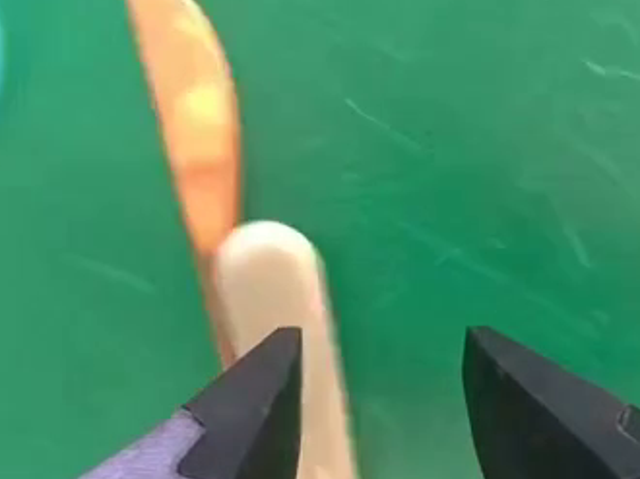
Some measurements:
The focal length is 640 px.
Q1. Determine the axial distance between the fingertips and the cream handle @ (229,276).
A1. Roughly 1.7 centimeters.

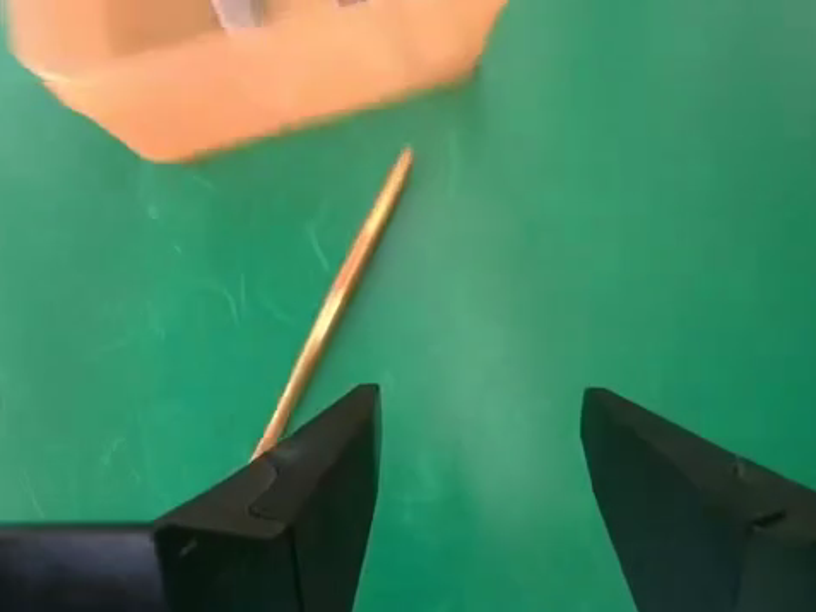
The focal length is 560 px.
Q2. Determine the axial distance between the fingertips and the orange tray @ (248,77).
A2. Roughly 13.2 centimeters.

